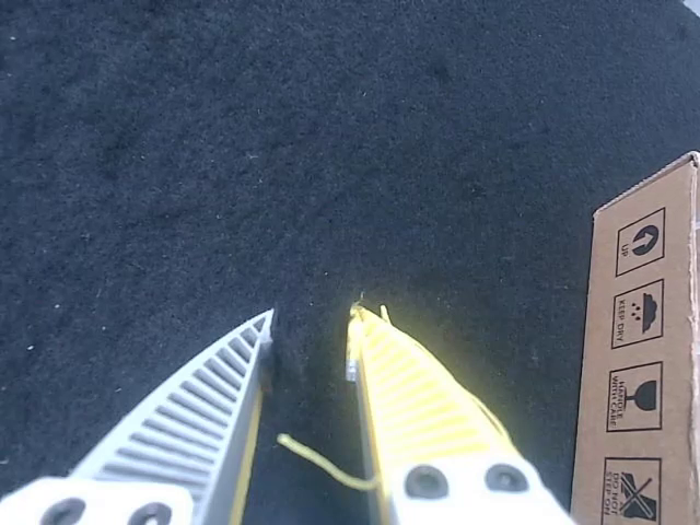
> Q: distance between the black table near 220,131 and the spot at pixel 653,268, in centimeters?
~18.0 centimetres
> How far does the camera sit from the black table near 220,131, in centimeters?
~20.8 centimetres
> Let me check the distance from the cardboard box near 645,362 to the spot at pixel 111,226. (in centimeters)
~19.5 centimetres
> Can you measure the spot at pixel 679,396 to the spot at pixel 677,249, in centimeters?
~5.8 centimetres
> Is it more than 10 centimetres from the camera to the cardboard box near 645,362? Return a boolean.
true
> How far are the spot at pixel 82,252 and the spot at pixel 644,424 from each other, in centimeters?
~19.7 centimetres
